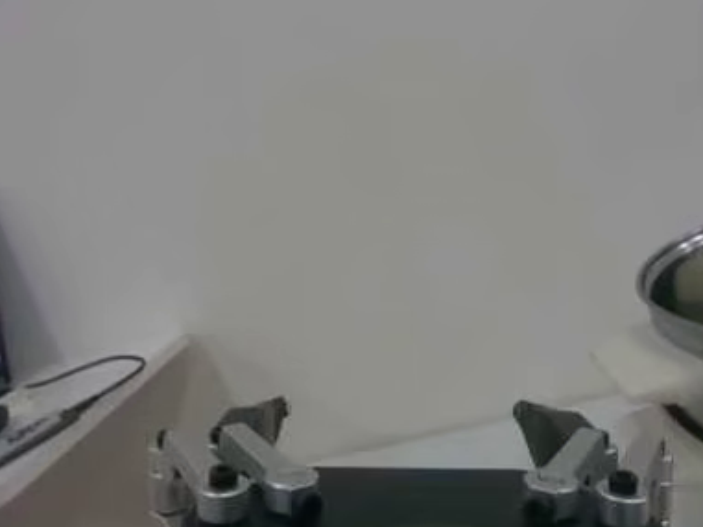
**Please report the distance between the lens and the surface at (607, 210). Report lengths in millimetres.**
Depth: 639 millimetres.

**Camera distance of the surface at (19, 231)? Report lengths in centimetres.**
That's 77.9 centimetres.

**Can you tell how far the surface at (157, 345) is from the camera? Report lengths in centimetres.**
Maybe 72.3 centimetres.

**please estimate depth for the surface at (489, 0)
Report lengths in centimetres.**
That's 62.6 centimetres.

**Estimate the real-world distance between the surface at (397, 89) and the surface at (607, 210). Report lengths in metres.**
roughly 0.263 metres

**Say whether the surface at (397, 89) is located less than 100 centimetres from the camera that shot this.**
yes

